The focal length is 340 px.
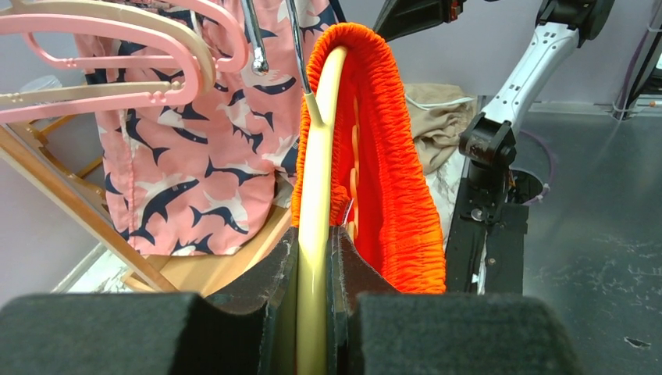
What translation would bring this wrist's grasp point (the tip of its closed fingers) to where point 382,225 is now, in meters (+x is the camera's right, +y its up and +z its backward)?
(0.043, -0.006, -0.103)

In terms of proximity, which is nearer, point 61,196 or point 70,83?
point 61,196

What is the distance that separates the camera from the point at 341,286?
0.082m

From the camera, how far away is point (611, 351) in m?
0.437

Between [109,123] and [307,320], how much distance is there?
25.27 inches

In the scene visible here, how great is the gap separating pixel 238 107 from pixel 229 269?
0.304m

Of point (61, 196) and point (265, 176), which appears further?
point (265, 176)

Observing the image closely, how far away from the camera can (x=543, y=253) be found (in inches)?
21.62

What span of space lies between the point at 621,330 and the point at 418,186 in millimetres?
440

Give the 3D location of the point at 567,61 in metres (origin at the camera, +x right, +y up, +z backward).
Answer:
(0.517, 0.289, -0.741)

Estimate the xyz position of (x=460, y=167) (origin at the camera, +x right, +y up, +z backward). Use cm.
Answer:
(26.8, 5.1, -71.9)

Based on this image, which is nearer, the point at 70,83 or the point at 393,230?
the point at 393,230

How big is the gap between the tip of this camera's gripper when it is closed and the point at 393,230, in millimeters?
104

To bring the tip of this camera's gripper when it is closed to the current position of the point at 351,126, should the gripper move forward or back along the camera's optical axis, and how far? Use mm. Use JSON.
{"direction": "forward", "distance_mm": 98}

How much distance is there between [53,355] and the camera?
0.098ft

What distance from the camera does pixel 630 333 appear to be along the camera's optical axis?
44.8cm

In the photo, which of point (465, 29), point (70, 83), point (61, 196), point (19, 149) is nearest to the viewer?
point (19, 149)

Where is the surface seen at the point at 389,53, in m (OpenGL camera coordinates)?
(0.037, 0.094, -0.230)

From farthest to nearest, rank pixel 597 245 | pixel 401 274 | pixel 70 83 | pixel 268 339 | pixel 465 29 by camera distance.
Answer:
pixel 465 29 > pixel 70 83 > pixel 597 245 > pixel 401 274 > pixel 268 339

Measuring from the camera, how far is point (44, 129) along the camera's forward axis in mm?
572

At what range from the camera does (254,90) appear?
550mm

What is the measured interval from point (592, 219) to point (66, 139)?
992 mm

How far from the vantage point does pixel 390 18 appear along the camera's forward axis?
37.0 cm

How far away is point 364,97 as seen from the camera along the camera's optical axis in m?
0.243

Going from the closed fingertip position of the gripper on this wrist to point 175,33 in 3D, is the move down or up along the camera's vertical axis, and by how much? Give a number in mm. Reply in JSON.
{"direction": "up", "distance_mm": 173}

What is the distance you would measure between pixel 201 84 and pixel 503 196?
1.801ft

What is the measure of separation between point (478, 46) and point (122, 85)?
2.434 feet
